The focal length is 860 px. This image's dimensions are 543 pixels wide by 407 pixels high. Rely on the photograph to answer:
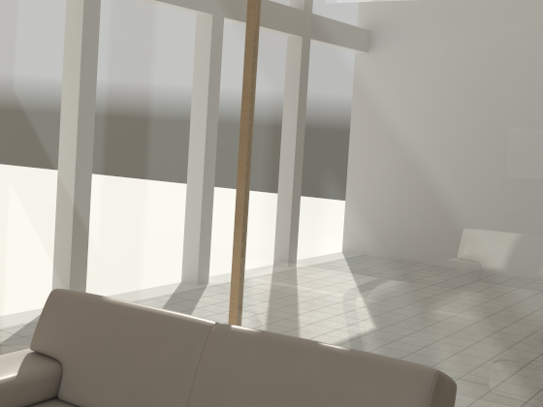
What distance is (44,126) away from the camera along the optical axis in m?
4.85

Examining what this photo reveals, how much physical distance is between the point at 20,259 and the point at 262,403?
2445 mm

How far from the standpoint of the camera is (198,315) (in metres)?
4.33

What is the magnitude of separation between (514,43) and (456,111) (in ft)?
1.16

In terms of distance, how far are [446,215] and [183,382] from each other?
128 cm

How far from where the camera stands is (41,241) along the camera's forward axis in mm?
4898

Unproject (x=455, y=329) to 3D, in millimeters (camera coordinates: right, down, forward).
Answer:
(757, 521, 3612)

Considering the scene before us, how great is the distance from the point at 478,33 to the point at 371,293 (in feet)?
3.91

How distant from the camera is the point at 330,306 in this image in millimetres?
3911

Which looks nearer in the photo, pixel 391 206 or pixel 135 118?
pixel 391 206

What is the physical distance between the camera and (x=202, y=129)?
14.0 ft

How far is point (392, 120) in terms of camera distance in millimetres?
3717

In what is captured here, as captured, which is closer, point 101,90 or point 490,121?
point 490,121

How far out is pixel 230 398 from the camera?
3114 millimetres

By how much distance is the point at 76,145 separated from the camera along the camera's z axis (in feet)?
15.5

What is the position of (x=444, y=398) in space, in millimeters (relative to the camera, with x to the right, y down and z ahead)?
(571, 646, 2902)

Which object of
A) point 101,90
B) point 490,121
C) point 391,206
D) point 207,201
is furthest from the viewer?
point 101,90

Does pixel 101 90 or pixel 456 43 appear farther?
pixel 101 90

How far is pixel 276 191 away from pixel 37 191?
1.63 meters

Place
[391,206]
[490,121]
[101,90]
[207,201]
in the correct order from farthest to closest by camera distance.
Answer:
[101,90] → [207,201] → [391,206] → [490,121]

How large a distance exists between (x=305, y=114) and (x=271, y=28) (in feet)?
1.48

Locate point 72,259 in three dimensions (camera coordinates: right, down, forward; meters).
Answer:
(-1.11, 0.31, 4.78)

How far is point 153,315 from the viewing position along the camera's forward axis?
3.42 meters
